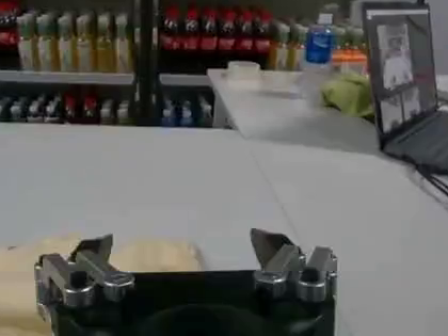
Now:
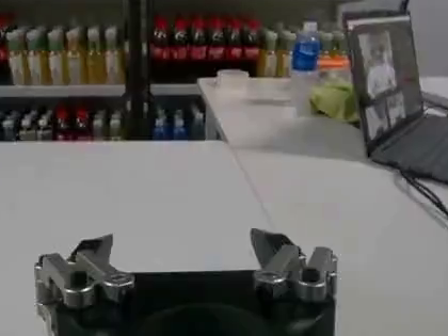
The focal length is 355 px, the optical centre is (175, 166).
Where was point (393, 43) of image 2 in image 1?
[410, 37]
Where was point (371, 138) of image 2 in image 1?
[385, 131]
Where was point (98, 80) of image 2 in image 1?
[107, 68]
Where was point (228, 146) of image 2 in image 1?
[240, 136]
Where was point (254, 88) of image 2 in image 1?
[265, 80]
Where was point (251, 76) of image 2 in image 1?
[262, 68]
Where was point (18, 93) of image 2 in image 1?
[27, 78]
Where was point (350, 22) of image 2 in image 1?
[369, 12]
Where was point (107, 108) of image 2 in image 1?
[115, 97]
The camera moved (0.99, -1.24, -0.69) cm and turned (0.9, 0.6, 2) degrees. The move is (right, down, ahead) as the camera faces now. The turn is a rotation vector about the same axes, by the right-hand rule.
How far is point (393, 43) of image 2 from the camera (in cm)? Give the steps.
In image 1: (410, 37)
Lens distortion: small
Without the rotation = (410, 37) rotated by (-0.9, -0.6, -2) degrees = (399, 36)
Parallax in y = 36 − 43 = -7 px, too small to triangulate
Estimated depth ≈ 73.1 cm
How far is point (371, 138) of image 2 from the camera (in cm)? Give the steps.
In image 1: (385, 131)
Lens distortion: small
Without the rotation = (385, 131) rotated by (-0.9, -0.6, -2) degrees = (378, 130)
Parallax in y = 130 − 138 = -8 px, too small to triangulate
Estimated depth ≈ 62.8 cm
